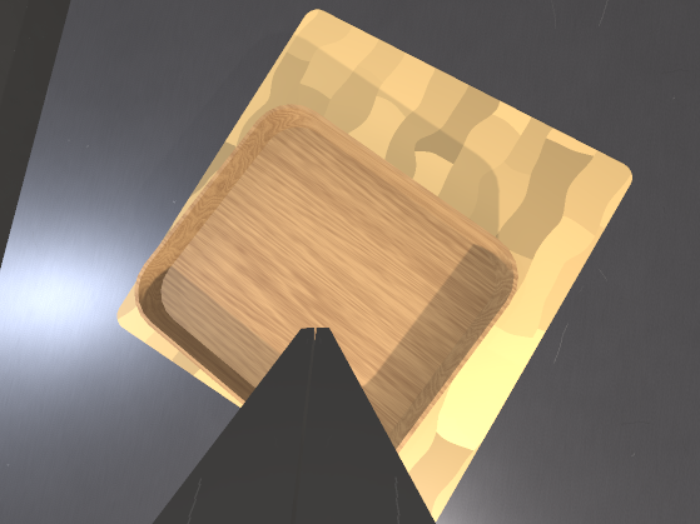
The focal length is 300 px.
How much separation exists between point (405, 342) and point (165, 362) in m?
0.18

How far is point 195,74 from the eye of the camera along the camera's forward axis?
245mm

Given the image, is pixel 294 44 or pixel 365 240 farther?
pixel 294 44

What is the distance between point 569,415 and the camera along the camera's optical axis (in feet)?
0.71

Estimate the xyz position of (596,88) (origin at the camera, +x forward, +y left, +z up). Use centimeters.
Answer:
(24.0, -18.3, 13.0)

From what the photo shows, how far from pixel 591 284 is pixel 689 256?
0.227 ft

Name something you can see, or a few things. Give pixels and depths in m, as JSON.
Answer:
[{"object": "tray", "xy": [326, 265], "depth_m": 0.224}]

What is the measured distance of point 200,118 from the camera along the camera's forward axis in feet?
0.79

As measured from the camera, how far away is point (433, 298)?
0.22 m

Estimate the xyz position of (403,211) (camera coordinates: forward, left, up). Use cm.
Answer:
(22.7, -3.9, 3.7)

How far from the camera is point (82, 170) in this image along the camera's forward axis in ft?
0.78

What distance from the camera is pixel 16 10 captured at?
407 millimetres

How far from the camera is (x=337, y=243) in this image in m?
0.23

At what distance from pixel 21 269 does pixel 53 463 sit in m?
0.15

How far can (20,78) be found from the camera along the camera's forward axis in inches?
16.64

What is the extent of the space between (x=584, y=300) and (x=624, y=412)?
7.9 centimetres
